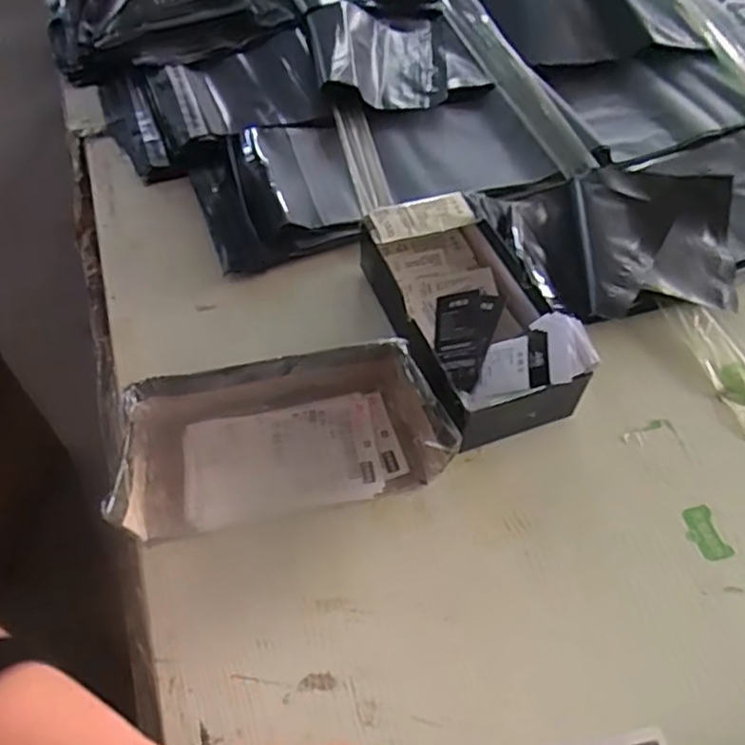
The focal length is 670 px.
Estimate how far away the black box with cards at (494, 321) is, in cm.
55.5
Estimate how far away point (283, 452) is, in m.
0.467
